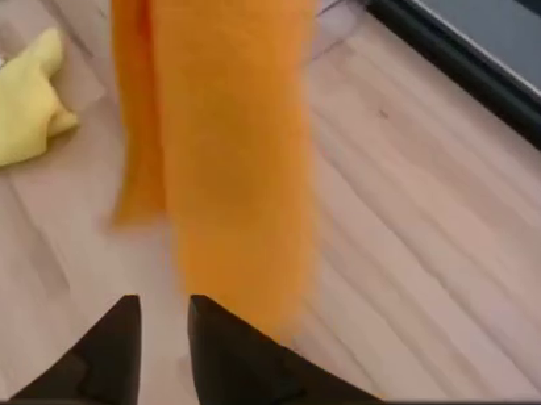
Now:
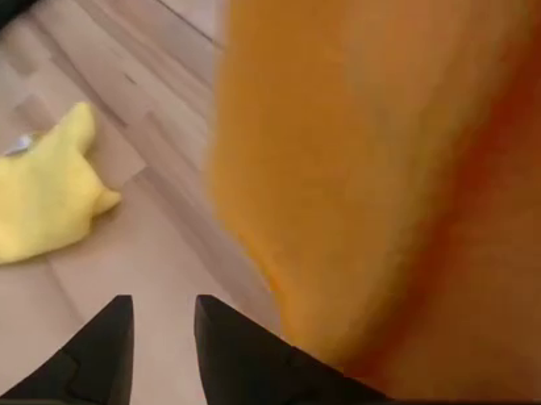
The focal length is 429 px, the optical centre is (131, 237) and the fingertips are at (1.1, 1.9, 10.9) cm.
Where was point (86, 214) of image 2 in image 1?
[44, 133]
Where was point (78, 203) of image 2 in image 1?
[38, 121]
